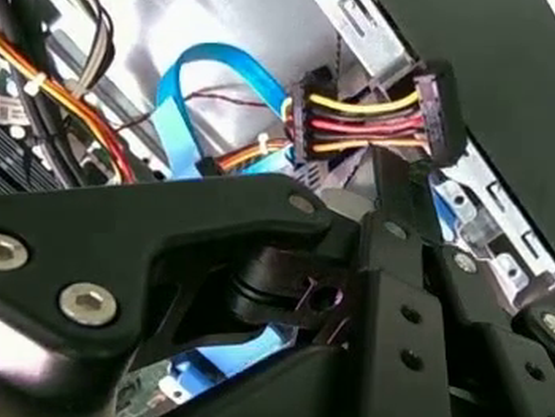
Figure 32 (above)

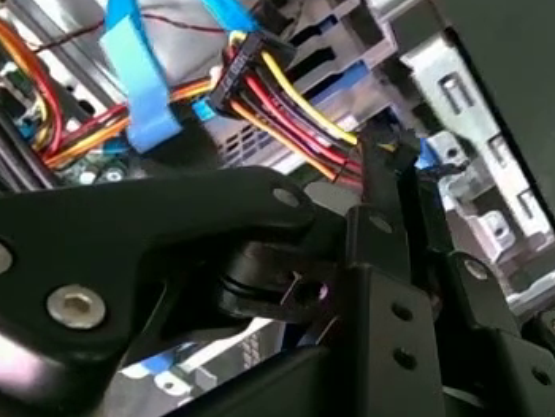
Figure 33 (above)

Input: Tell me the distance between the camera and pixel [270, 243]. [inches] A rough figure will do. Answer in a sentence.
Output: Seen from the camera, pixel [270, 243] lies at a depth of 4 inches.
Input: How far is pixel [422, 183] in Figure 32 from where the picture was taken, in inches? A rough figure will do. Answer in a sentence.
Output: The camera is separated from pixel [422, 183] in Figure 32 by 6 inches.
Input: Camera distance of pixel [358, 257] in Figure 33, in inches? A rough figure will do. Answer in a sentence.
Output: In camera coordinates, pixel [358, 257] in Figure 33 has a depth of 4 inches.
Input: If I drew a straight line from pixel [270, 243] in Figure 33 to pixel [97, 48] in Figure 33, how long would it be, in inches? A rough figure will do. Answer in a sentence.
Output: The 3D distance between pixel [270, 243] in Figure 33 and pixel [97, 48] in Figure 33 comes to 9 inches.
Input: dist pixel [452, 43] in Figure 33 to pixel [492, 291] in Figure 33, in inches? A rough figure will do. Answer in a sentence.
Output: As the crow flies, pixel [452, 43] in Figure 33 to pixel [492, 291] in Figure 33 is 3 inches.
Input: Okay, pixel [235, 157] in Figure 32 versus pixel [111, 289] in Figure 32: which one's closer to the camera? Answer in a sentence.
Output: In the comparison between pixel [235, 157] in Figure 32 and pixel [111, 289] in Figure 32, the closer to the camera is pixel [111, 289] in Figure 32.
